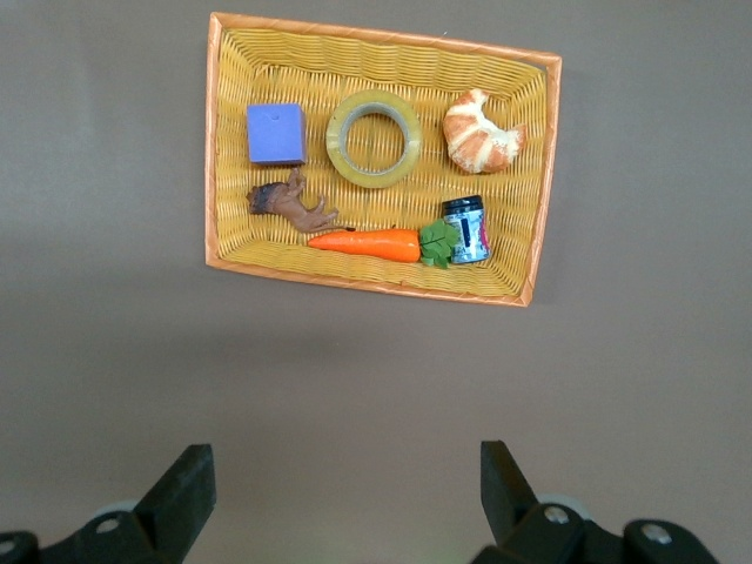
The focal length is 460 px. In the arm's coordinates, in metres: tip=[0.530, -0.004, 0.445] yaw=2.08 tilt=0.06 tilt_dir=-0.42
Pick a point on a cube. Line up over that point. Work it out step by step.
Cube: pixel (275, 123)
Going straight down, the gripper lands at: (381, 284)
Gap right in the image ≈ -0.118 m
Gap up in the image ≈ 0.186 m
Image right, in the arm's axes = (cos(yaw), sin(yaw)) = (cos(2.08), sin(2.08)) = (-0.487, 0.873)
Image up, in the arm's axes = (-sin(yaw), cos(yaw)) = (-0.873, -0.487)
Move = gap right * image right + gap up * image up = -0.118 * (-0.487, 0.873) + 0.186 * (-0.873, -0.487) = (-0.105, -0.194) m
Target = tip + move = (0.530, -0.004) + (-0.105, -0.194) = (0.425, -0.198) m
Distance to move = sqrt((-0.105)^2 + (-0.194)^2) = 0.221 m
Lined up before the move (within 0.02 m)? 0.221 >= 0.02, so no
